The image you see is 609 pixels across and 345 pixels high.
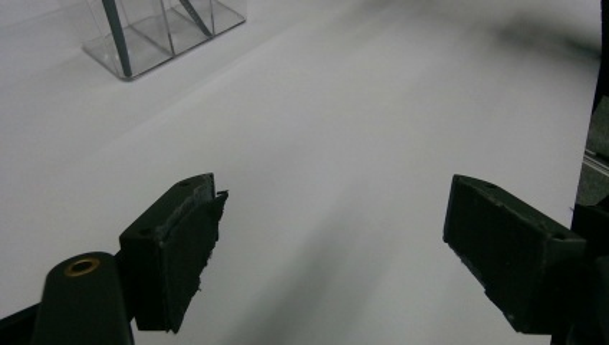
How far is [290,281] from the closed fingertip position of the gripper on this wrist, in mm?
73

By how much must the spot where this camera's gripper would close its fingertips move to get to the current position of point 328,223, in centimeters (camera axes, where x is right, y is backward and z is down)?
(0.4, -7.3, 2.3)

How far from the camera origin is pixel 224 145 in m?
0.208

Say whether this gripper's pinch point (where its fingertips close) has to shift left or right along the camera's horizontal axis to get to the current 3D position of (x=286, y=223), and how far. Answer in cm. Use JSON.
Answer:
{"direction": "left", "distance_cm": 2.0}

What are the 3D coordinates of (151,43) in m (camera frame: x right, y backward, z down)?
(-0.111, -0.224, -0.093)

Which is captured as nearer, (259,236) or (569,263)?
(569,263)

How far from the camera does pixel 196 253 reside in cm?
7.9

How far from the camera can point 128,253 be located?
65mm

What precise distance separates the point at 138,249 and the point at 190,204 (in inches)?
0.67

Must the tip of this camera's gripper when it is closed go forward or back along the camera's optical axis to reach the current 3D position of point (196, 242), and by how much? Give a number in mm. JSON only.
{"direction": "back", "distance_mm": 35}

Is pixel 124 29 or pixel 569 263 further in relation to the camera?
pixel 124 29

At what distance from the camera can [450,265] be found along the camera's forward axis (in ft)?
0.599

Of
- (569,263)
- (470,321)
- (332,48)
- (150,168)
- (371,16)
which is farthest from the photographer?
(371,16)

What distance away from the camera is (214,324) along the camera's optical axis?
0.486 feet

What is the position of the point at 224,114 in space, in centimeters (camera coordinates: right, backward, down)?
(-5.7, -22.3, -4.2)

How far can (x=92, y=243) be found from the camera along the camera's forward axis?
0.161m

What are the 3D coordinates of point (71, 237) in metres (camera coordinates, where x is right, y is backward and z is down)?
(-0.122, -0.161, 0.034)

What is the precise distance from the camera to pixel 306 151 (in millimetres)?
215

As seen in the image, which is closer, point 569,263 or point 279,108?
point 569,263

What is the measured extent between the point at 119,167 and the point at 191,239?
14.1cm

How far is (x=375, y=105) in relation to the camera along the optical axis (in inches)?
9.84

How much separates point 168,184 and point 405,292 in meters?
0.149

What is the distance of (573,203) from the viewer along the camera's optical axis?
0.733 ft

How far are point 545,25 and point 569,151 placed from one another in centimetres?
20.9

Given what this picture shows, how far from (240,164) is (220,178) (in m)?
0.016

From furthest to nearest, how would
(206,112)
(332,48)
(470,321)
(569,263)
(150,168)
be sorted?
(332,48) > (206,112) > (150,168) > (470,321) > (569,263)

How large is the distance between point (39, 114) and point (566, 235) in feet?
0.884
